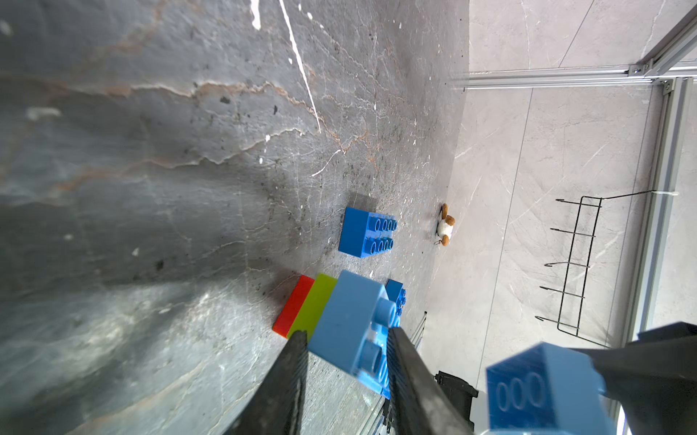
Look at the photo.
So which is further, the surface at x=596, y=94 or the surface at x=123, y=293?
surface at x=596, y=94
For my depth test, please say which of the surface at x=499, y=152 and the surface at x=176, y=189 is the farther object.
surface at x=499, y=152
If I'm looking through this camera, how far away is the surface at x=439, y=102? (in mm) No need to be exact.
413
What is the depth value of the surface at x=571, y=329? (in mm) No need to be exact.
637
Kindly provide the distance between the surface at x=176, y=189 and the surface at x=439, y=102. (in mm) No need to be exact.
429
